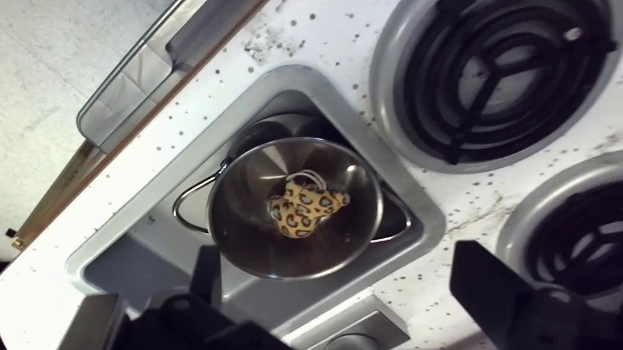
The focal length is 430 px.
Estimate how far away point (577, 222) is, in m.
0.293
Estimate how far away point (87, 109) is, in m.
0.383
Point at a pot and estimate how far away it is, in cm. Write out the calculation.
Pixel: (292, 257)
Endpoints: (208, 208), (382, 208)
Apparent span = 382 - 208 = 174 px
Real span ~ 12.4 cm
Depth = focal length * real span / apparent span = 430 * 12.4 / 174 = 30.6 cm
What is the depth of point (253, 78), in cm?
24.4
